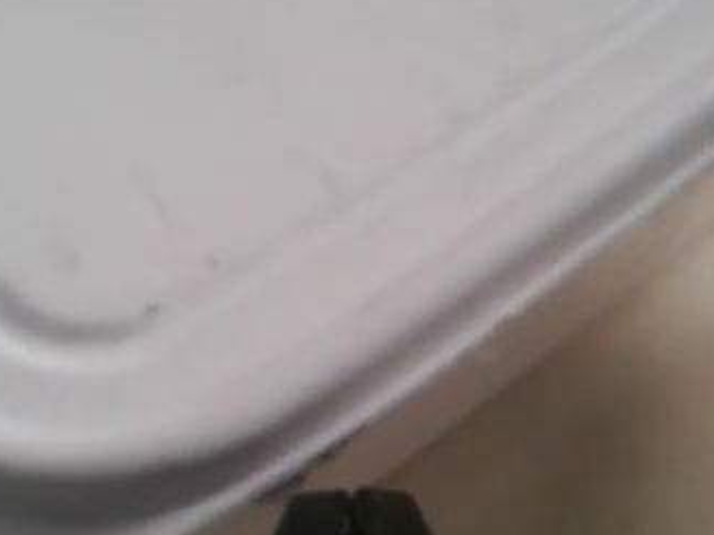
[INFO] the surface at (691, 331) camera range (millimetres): 167
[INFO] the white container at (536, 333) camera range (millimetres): 163
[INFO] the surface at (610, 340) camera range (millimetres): 165
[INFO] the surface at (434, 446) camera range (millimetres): 154
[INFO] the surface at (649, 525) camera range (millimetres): 151
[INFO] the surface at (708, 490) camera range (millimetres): 154
